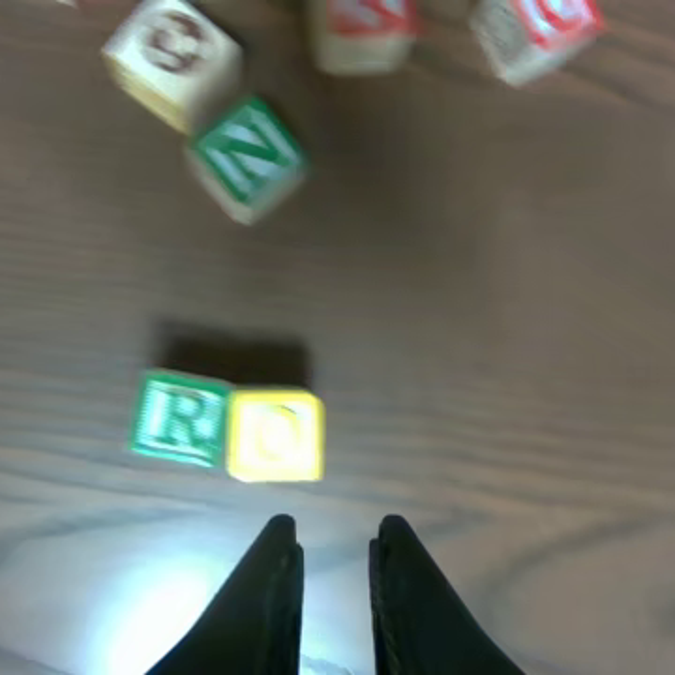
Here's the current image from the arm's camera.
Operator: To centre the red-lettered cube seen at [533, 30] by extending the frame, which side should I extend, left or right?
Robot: Right
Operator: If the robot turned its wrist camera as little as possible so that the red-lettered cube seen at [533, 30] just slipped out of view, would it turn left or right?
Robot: Left
